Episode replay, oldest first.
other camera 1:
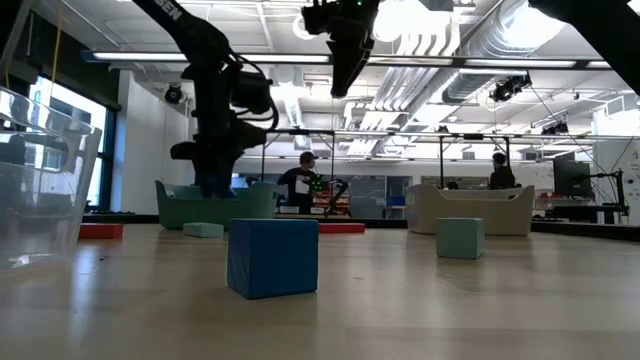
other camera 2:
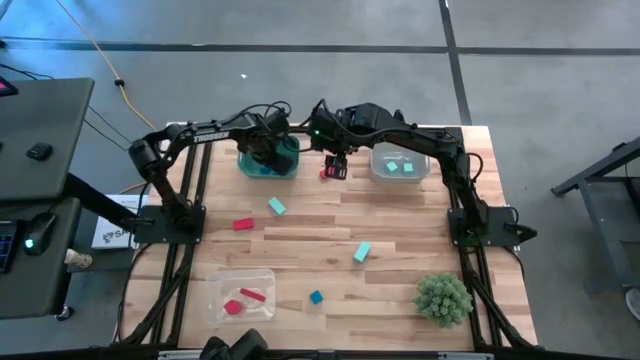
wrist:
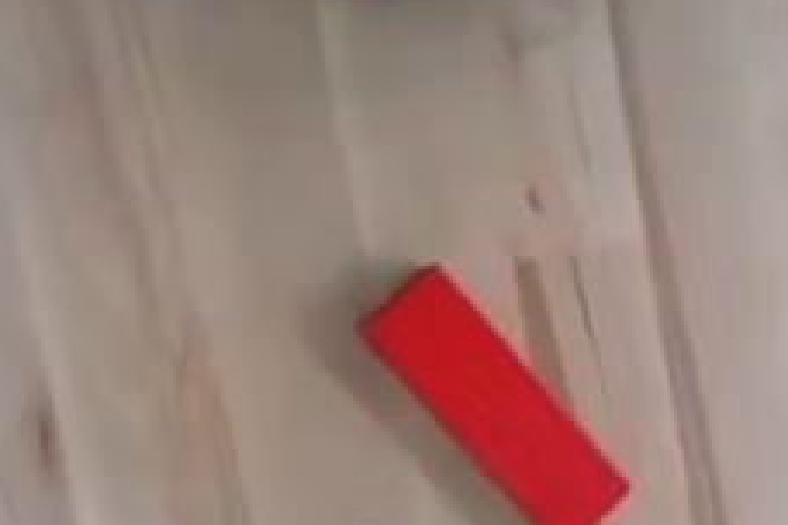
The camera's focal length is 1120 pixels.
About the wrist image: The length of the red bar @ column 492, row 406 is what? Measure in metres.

0.093 meters.

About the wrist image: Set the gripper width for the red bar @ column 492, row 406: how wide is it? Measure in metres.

0.030 meters.

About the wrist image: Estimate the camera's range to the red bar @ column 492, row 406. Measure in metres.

0.326 meters.

